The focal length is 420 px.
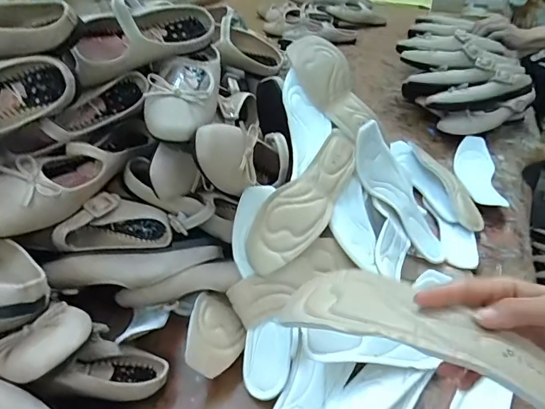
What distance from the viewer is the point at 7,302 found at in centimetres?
37.2

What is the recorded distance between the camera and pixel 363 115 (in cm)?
59.2

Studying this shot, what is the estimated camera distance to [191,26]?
594 millimetres

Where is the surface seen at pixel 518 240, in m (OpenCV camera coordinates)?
(0.392, 0.058, 0.638)

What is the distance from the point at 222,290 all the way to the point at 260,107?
0.283 metres

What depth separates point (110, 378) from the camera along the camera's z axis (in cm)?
47.6

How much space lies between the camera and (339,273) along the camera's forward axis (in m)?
0.342

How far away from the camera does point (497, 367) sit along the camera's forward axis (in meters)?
0.246

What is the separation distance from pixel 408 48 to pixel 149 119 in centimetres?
68.4

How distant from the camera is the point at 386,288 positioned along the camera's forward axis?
311mm

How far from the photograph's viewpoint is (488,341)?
26.5 centimetres

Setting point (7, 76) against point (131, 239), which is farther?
point (131, 239)

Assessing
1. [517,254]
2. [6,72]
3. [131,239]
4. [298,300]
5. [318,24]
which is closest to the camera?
[298,300]

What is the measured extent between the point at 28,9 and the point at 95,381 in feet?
1.308

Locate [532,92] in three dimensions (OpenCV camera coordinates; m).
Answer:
(0.541, -0.232, 0.829)

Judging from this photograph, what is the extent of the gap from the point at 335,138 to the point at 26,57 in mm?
370

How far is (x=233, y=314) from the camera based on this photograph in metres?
0.508

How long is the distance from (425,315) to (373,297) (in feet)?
0.131

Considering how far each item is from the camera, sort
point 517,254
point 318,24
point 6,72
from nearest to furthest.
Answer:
point 6,72, point 517,254, point 318,24

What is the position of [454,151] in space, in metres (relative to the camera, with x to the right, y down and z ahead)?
(0.369, -0.107, 0.817)

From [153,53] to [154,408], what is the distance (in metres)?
0.416

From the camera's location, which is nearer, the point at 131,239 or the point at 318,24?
the point at 131,239

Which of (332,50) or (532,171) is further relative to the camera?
(532,171)
